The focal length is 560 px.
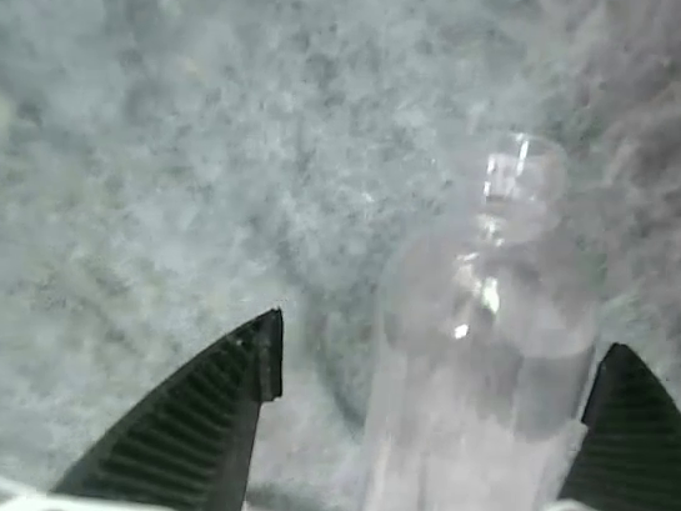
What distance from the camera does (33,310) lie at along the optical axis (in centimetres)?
13.9

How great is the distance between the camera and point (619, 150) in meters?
0.124

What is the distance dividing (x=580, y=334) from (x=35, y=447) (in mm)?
145

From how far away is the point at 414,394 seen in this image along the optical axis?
0.444 ft

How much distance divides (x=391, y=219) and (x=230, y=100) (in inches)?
1.74

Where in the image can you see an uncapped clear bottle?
(476, 379)

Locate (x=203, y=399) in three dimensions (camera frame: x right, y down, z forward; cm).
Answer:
(-2.5, 2.6, 10.3)

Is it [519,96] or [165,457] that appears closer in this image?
[165,457]

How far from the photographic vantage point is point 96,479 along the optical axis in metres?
0.083

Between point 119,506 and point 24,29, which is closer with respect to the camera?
point 119,506

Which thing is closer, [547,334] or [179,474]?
[179,474]

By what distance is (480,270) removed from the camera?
124 millimetres

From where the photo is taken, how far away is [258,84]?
0.387 feet

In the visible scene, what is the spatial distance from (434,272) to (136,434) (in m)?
0.068

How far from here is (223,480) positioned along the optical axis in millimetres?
90

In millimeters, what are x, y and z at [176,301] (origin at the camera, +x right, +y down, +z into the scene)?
(-40, 11, 138)

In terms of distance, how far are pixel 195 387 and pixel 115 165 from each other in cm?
5.4

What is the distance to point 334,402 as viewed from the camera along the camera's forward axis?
0.148 metres
